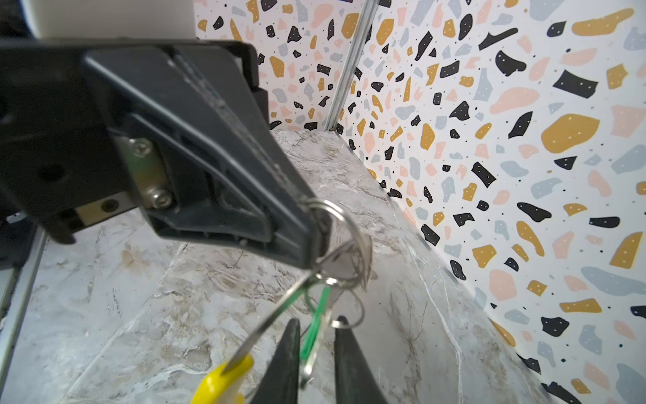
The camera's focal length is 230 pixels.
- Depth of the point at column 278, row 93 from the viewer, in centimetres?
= 75.5
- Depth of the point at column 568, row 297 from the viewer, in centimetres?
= 40.1
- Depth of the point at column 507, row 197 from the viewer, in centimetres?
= 46.2
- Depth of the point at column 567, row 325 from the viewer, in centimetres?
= 40.5
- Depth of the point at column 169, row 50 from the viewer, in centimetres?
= 7.6
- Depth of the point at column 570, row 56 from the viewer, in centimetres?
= 37.2
